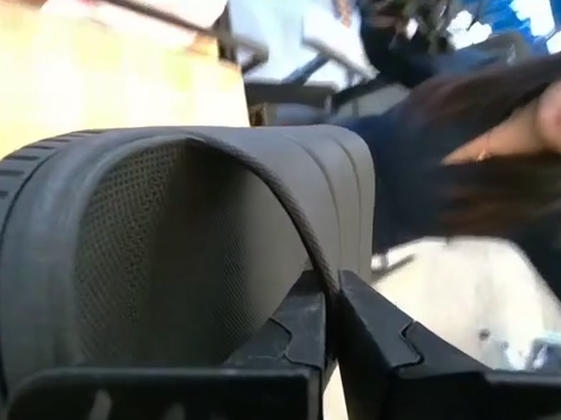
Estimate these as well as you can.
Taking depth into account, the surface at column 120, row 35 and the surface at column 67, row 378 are 0.464 metres apart.
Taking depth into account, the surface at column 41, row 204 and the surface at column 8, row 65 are 0.337 metres apart.
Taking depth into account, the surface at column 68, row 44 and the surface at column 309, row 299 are 0.408 metres apart.
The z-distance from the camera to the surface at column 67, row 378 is 0.034 metres.
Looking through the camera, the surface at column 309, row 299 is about 0.081 metres away.
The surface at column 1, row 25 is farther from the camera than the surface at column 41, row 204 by 0.256 metres.
